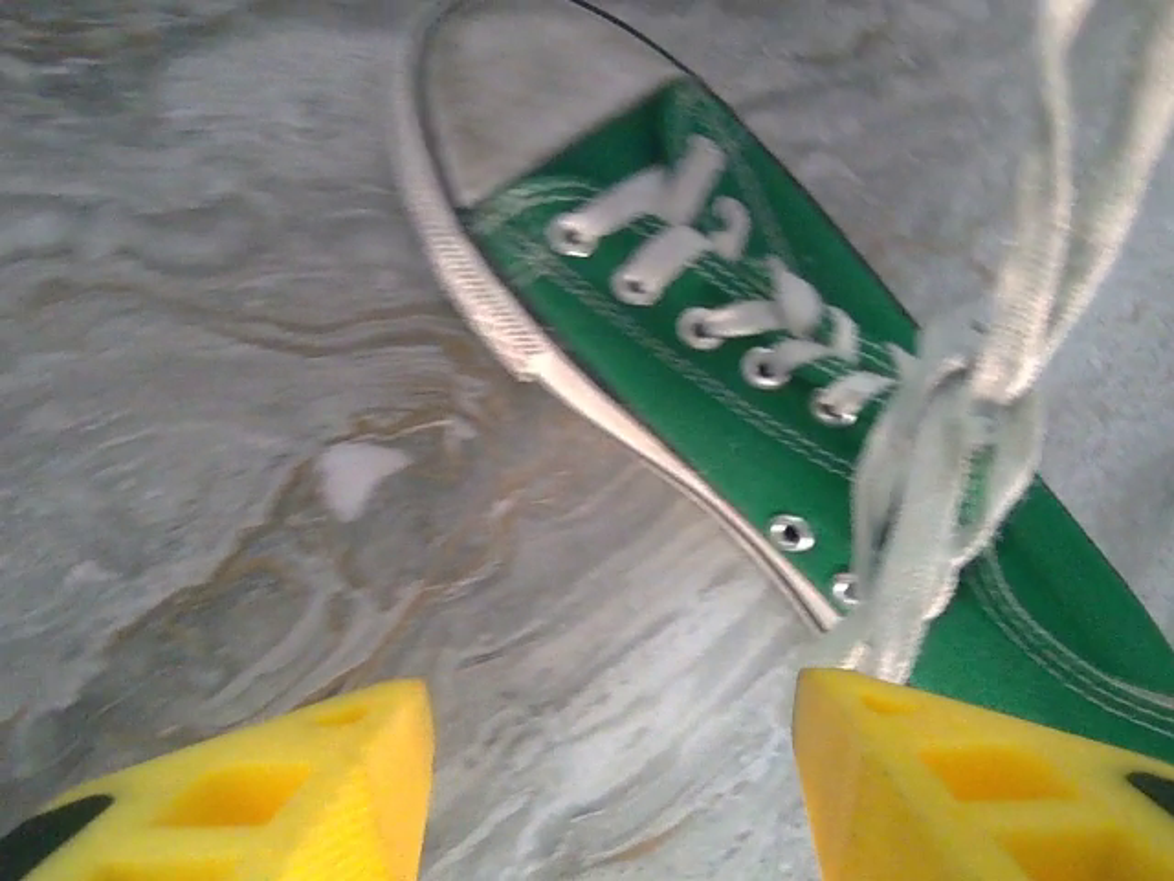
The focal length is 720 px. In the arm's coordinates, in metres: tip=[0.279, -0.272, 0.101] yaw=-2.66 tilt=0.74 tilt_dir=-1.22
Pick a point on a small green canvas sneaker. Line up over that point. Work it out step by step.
Small green canvas sneaker: pixel (626, 246)
Going straight down, the gripper lands at: (563, 686)
Gap right in the image ≈ 0.010 m
Gap up in the image ≈ 0.095 m
Image right, in the arm's axes = (cos(yaw), sin(yaw)) = (cos(-2.66), sin(-2.66)) = (-0.886, -0.463)
Image up, in the arm's axes = (-sin(yaw), cos(yaw)) = (0.463, -0.886)
Move = gap right × image right + gap up × image up = 0.010 × (-0.886, -0.463) + 0.095 × (0.463, -0.886) = (0.035, -0.089) m
New position = tip + move = (0.279, -0.272) + (0.035, -0.089) = (0.314, -0.361) m
Length of the move = √(0.035² + (-0.089)²) = 0.096 m
Lined up before the move (within 0.02 m)? 0.096 ≥ 0.02, so no
